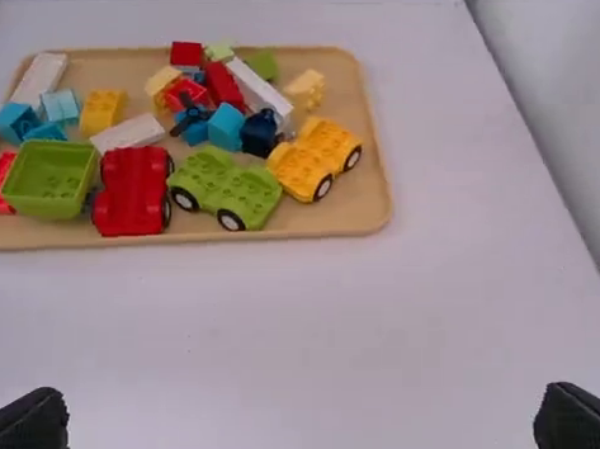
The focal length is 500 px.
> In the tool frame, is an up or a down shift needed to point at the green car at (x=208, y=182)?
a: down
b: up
a
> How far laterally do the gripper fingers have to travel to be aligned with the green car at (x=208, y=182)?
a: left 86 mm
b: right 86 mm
a
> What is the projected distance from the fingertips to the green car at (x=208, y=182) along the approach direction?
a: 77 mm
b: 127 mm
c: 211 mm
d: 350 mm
d
